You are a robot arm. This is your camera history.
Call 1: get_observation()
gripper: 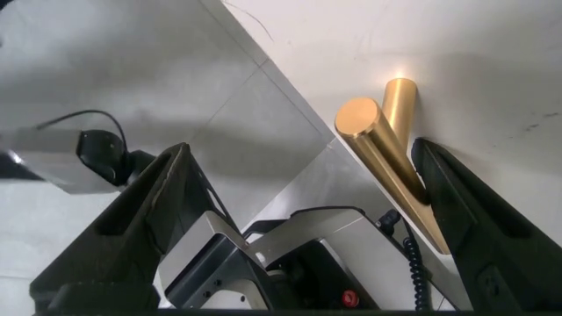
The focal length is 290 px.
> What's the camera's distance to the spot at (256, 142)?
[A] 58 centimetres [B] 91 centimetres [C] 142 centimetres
[B]
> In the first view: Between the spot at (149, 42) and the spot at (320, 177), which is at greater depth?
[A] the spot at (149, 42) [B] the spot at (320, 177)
[B]
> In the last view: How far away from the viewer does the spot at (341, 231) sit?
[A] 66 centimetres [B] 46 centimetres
[A]
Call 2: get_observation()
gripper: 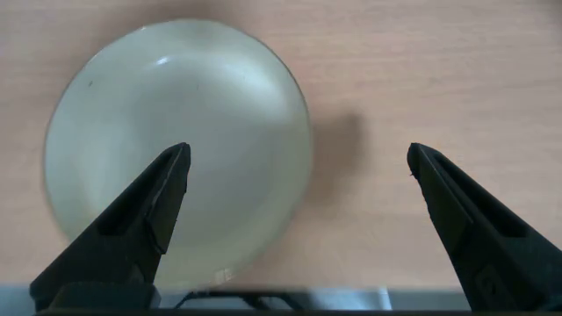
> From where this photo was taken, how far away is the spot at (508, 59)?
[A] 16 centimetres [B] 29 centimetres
[A]
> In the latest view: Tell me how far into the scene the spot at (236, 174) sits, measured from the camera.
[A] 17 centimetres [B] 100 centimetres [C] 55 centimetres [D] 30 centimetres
[A]
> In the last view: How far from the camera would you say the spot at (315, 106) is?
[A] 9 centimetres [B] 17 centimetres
[B]
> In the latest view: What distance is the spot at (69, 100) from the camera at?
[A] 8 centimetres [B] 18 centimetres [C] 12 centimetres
[B]
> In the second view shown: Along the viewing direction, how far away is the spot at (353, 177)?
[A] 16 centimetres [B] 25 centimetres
[A]
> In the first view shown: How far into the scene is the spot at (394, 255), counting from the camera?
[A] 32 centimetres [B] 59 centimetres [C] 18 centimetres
[B]
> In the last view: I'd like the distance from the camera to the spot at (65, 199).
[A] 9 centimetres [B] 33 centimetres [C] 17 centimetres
[C]
